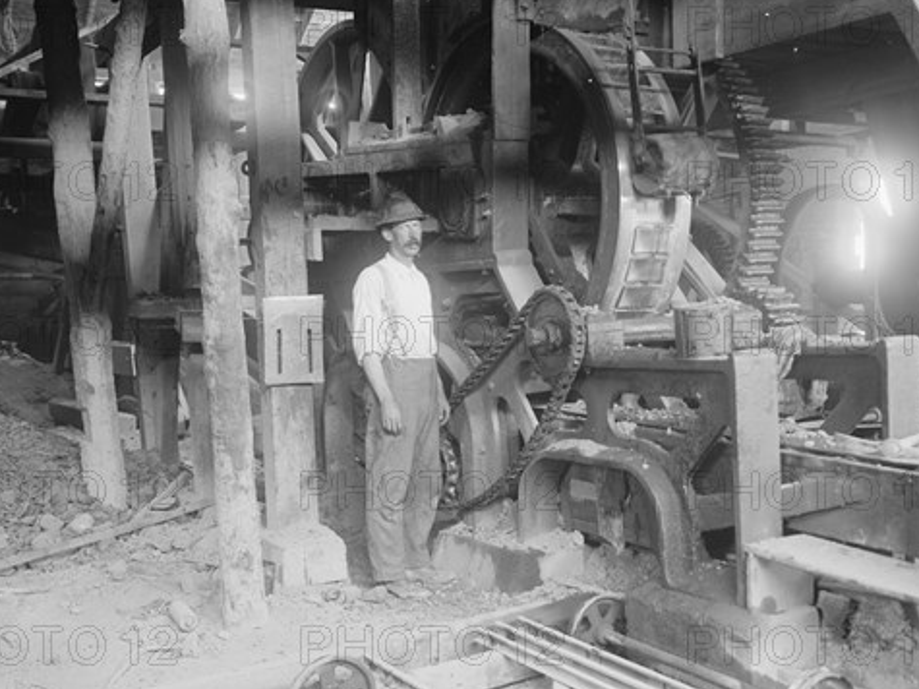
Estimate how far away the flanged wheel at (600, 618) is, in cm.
418.8
